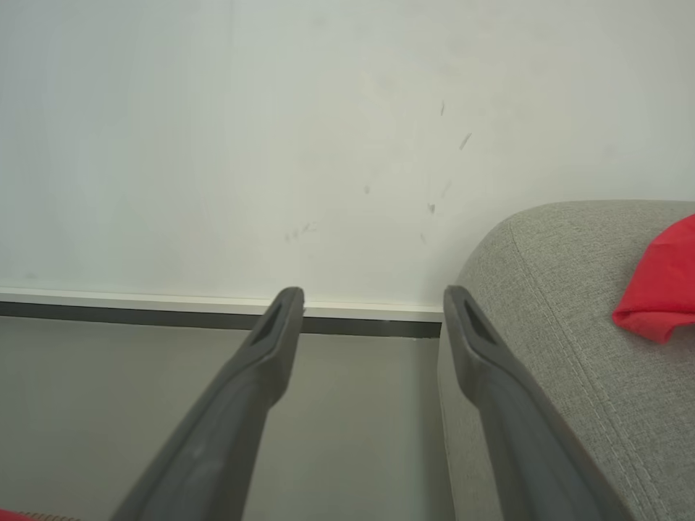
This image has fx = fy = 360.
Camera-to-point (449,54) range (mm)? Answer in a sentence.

The camera is 371 mm from point (449,54).

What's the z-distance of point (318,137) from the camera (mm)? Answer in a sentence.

That's 436 mm.

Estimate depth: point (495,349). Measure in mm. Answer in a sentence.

I'd say 79 mm.

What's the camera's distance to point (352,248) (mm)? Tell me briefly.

Roughly 513 mm.

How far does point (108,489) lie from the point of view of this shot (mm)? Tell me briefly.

426 mm.

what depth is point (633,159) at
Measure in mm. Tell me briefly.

Depth: 392 mm.

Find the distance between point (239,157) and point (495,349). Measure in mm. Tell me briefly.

446 mm or so.

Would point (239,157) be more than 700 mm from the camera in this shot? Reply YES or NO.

NO.

